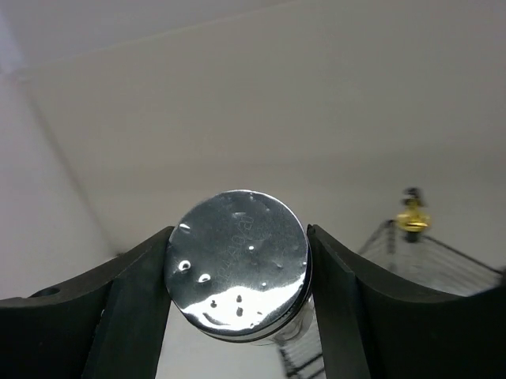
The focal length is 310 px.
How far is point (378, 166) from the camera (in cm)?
56.8
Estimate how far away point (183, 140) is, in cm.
68.2
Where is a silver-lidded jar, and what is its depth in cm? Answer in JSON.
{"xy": [238, 260], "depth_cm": 11.6}
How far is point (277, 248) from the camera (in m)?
0.115
